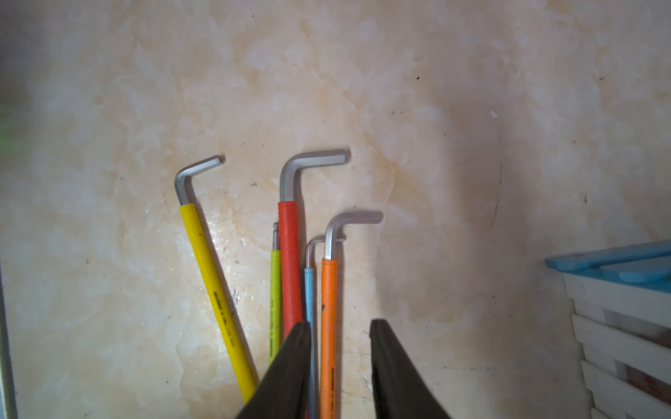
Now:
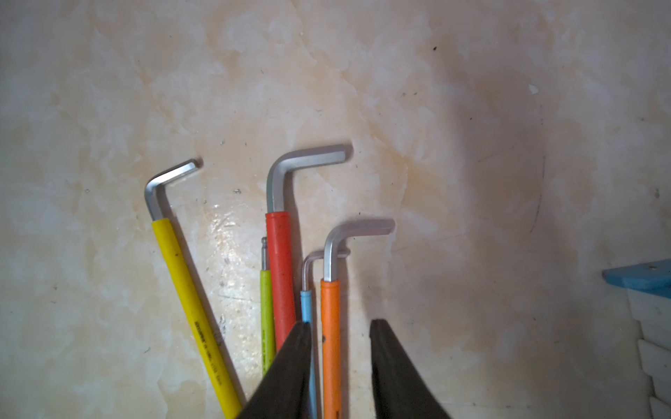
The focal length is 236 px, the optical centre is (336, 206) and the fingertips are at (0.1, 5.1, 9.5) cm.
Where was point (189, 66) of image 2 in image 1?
[216, 79]
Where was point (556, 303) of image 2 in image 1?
[510, 284]
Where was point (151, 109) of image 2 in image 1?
[182, 112]
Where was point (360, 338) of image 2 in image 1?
[352, 310]
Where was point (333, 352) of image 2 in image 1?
[330, 319]
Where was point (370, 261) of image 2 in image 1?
[362, 246]
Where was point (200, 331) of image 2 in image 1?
[217, 300]
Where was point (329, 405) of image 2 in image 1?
[325, 364]
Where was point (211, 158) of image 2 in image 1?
[233, 155]
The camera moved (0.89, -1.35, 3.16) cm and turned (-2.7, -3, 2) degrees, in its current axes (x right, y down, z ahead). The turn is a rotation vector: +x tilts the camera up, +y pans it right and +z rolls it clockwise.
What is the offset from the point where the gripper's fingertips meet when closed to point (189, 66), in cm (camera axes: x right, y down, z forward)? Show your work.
Match in image 1: (216, 79)
Lens distortion: small
Corrected for the turn = (216, 79) rotated by (2.7, 3, -2) degrees = (224, 72)
Parallax in x = 224 - 189 = 35 px
Pixels from centre = 224 - 336 = -112 px
Depth = (focal length * move right - pixels from centre * move ahead) / parallax = (236 * 0.89 - (-112) * 3.16) / 35 = (210.04 - (-353.92)) / 35 = 563.96 / 35 = 16.1 cm
Right of the camera ~ -10.1 cm
Down from the camera ~ -9.0 cm
Offset = (right, down, depth) - fingertips = (-10.1, -9.0, 16.1) - (0.1, 5.1, 9.5) = (-10.2, -14.1, 6.6) cm
Is that point where the fingertips would close? no
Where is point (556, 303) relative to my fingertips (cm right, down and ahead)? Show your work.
Match in image 1: (510, 284)
Lens distortion: small
Corrected for the turn = (510, 284) rotated by (2.7, 3, -2) degrees = (530, 268)
Parallax in y = 268 - 303 = -35 px
Pixels from centre = 268 - 206 = 62 px
Depth = (focal length * move down - pixels from centre * move ahead) / parallax = (236 * (-1.35) - 62 * 3.16) / (-35) = (-318.6 - 195.92) / (-35) = -514.52 / (-35) = 14.7 cm
Right of the camera ~ 13.8 cm
Down from the camera ~ 5.7 cm
Offset = (right, down, depth) - fingertips = (13.8, 5.7, 14.7) - (0.1, 5.1, 9.5) = (13.7, 0.6, 5.2) cm
Is that point where the fingertips would close? no
